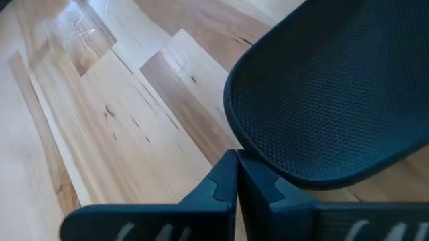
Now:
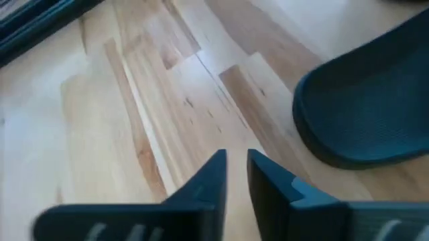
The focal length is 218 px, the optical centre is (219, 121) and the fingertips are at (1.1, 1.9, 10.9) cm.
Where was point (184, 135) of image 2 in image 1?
[108, 155]
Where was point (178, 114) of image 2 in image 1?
[98, 130]
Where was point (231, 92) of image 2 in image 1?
[157, 88]
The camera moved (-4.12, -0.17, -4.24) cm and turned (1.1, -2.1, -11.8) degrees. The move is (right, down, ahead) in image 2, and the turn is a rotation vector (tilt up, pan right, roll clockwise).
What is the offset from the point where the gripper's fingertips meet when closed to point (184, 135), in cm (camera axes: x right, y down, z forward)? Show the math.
Same point in image 1: (108, 155)
Lens distortion: small
Without the rotation = (108, 155) rotated by (-1.1, 2.1, 11.8) degrees = (113, 136)
Disparity in x = 113 - 184 = -71 px
Pixels from centre = 113 - 219 = -106 px
Depth = (focal length × move right - pixels from centre × move ahead) / disparity = (218 × (-4.12) - (-106) × (-4.24)) / (-71) = (-898.16 - 449.44) / (-71) = -1347.6 / (-71) = 19.0 cm
Right of the camera = (x - centre x) × depth / focal length = (184 - 219) × 19.0 / 218 = -3.1 cm
Down from the camera = (y - centre y) × depth / focal length = (135 - 121) × 19.0 / 218 = 1.2 cm
From the fingertips = (right, down, depth) - fingertips = (-3.1, 1.2, 19.0) - (1.1, 1.9, 10.9) = (-4.2, -0.7, 8.1) cm
Would the fingertips close on that exact spot? no
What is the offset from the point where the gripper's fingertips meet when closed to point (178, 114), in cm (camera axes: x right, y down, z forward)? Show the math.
Same point in image 1: (98, 130)
Lens distortion: small
Without the rotation = (98, 130) rotated by (-1.1, 2.1, 11.8) degrees = (108, 110)
Disparity in x = 108 - 178 = -70 px
Pixels from centre = 108 - 219 = -111 px
Depth = (focal length × move right - pixels from centre × move ahead) / disparity = (218 × (-4.12) - (-111) × (-4.24)) / (-70) = (-898.16 - 470.64) / (-70) = -1368.8 / (-70) = 19.6 cm
Right of the camera = (x - centre x) × depth / focal length = (178 - 219) × 19.6 / 218 = -3.7 cm
Down from the camera = (y - centre y) × depth / focal length = (114 - 121) × 19.6 / 218 = -0.6 cm
From the fingertips = (right, down, depth) - fingertips = (-3.7, -0.6, 19.6) - (1.1, 1.9, 10.9) = (-4.8, -2.5, 8.7) cm
Would the fingertips close on that exact spot? no
